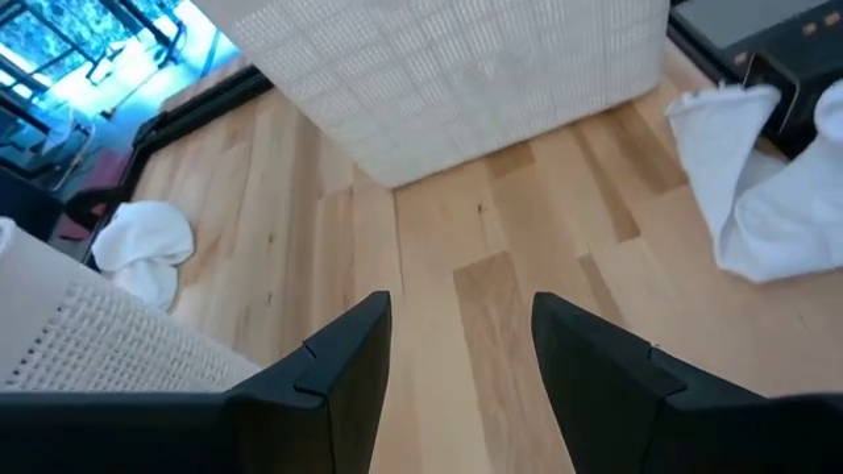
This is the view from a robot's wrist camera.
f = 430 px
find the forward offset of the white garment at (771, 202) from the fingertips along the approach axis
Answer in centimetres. ~13.8 cm
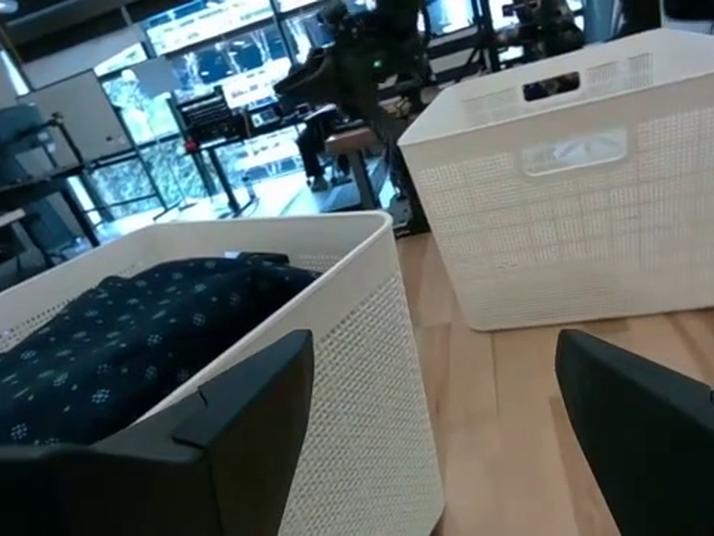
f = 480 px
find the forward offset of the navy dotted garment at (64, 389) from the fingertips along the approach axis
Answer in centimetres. ~3.7 cm
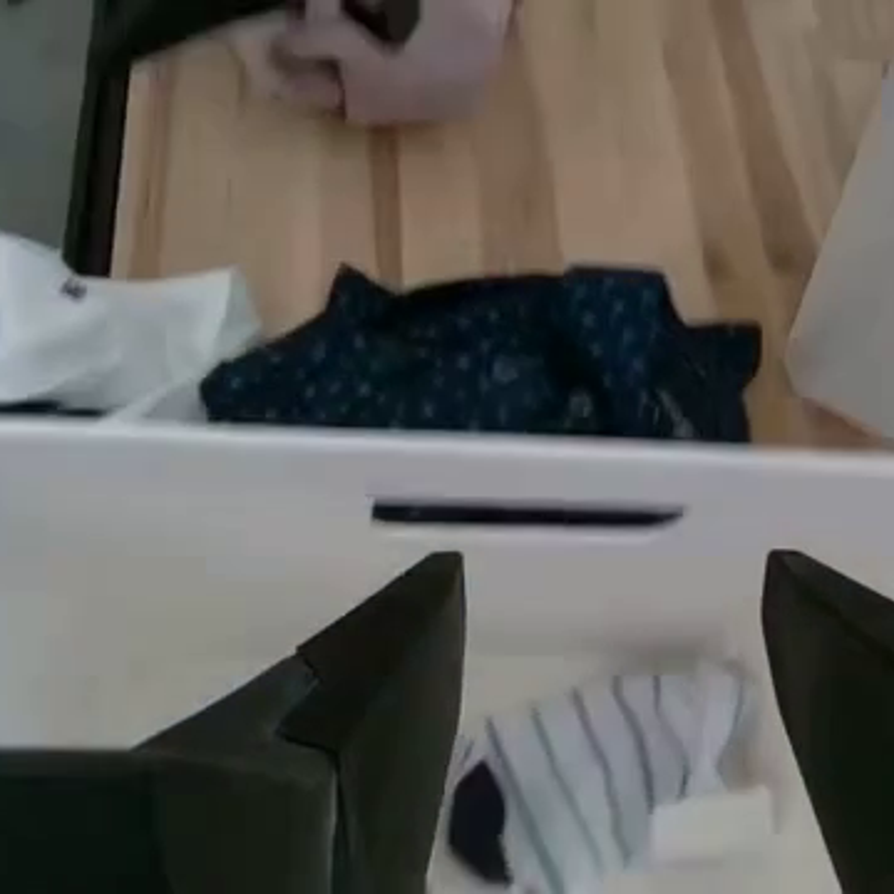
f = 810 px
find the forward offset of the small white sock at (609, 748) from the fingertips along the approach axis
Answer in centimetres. ~19.5 cm
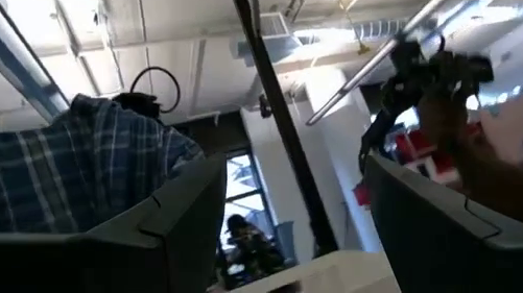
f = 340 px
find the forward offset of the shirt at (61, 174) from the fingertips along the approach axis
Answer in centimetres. ~28.1 cm
